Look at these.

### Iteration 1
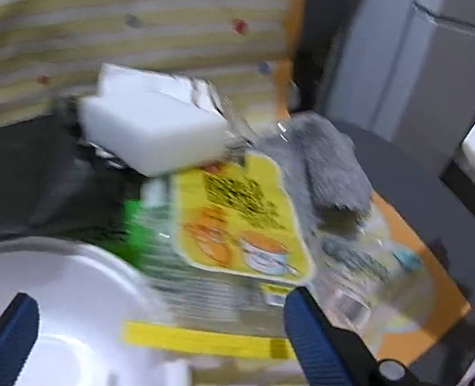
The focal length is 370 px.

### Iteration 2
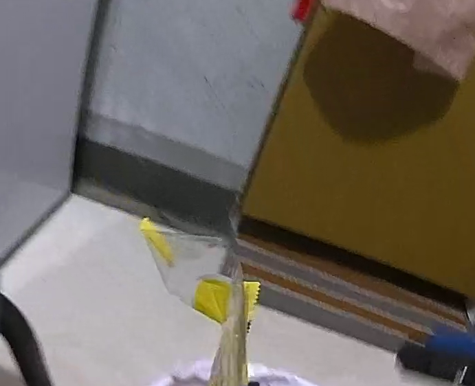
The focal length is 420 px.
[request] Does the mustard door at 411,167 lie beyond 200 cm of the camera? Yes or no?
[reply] No.
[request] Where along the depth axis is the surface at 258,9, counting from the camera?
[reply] 87.6 cm.
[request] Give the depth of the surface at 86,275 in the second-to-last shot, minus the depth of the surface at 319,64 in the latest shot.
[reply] -65.2 cm.
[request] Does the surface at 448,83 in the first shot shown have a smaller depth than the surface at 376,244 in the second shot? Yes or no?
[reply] Yes.
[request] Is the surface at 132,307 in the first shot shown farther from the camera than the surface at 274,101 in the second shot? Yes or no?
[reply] No.
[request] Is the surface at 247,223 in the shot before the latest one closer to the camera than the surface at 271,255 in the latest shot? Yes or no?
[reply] Yes.
